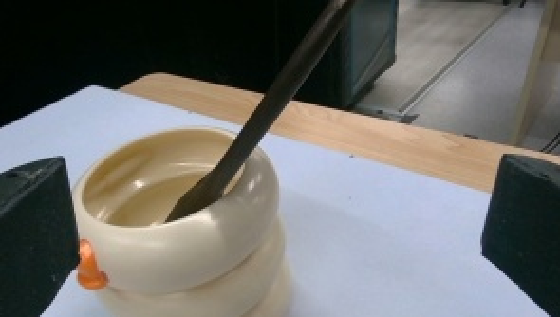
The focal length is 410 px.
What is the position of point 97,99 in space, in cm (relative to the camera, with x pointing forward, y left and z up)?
(51.4, 23.3, 7.5)

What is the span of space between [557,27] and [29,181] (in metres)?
1.465

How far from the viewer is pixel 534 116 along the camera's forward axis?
1.597 meters

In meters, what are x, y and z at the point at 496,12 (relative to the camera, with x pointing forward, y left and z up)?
(2.777, -1.376, 0.931)

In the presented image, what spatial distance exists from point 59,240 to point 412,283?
8.43 inches

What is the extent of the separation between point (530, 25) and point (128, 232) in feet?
9.487

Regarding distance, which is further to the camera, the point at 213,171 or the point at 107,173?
the point at 107,173

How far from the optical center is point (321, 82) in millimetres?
1627

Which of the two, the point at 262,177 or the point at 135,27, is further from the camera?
the point at 135,27

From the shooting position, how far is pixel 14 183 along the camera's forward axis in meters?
0.071

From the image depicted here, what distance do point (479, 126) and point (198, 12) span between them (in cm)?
114.5

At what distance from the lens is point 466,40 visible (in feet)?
7.970

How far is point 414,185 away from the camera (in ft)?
1.050

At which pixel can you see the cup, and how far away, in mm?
(183, 243), 157 mm

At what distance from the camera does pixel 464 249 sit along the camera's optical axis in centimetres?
26.4

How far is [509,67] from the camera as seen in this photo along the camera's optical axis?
6.822 feet

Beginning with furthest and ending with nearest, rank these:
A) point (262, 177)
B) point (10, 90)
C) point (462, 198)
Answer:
1. point (10, 90)
2. point (462, 198)
3. point (262, 177)

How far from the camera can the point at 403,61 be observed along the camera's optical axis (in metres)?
2.278
